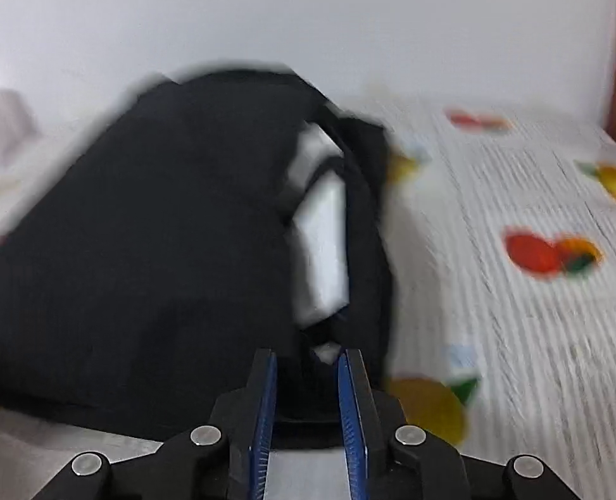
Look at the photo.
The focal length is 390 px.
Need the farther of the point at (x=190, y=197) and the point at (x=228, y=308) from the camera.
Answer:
point at (x=190, y=197)
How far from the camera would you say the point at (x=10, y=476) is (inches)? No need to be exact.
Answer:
6
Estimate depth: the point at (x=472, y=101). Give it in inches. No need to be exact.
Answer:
19
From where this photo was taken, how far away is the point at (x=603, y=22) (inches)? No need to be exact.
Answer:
14
